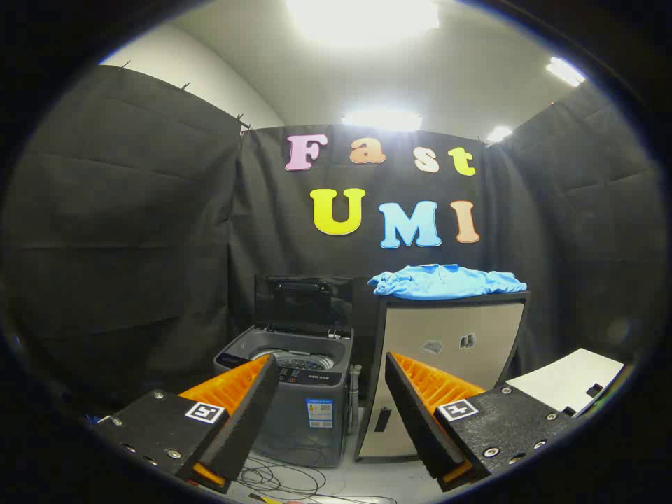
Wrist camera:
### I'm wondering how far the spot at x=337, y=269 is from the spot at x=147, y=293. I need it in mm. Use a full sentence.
The vector from the spot at x=147, y=293 to the spot at x=337, y=269 has a length of 981 millimetres.

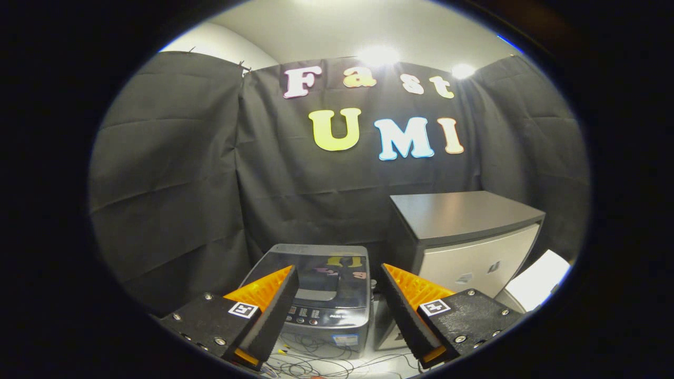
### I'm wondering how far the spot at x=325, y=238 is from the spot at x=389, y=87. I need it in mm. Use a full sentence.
The vector from the spot at x=389, y=87 to the spot at x=325, y=238 has a length of 836 millimetres.

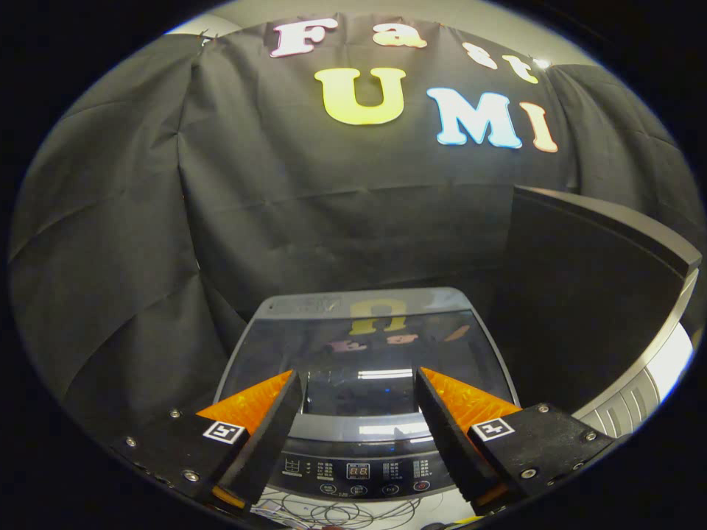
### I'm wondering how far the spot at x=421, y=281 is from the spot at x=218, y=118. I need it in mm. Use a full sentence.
The vector from the spot at x=218, y=118 to the spot at x=421, y=281 has a length of 748 millimetres.

